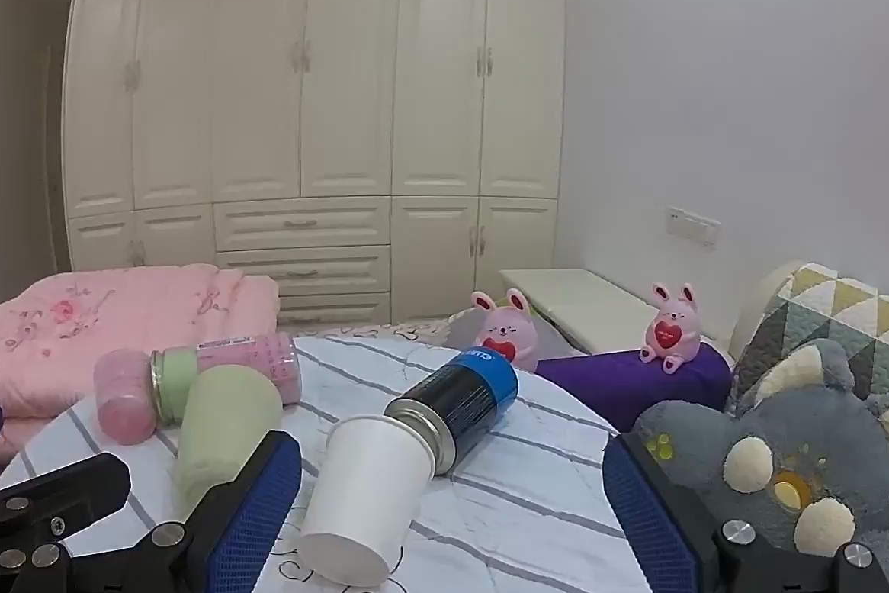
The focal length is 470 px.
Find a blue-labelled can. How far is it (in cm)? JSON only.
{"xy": [451, 408], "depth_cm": 32.7}
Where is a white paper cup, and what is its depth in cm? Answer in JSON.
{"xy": [375, 474], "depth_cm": 25.1}
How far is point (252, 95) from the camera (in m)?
1.700
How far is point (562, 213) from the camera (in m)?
2.125
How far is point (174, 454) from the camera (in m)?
0.327
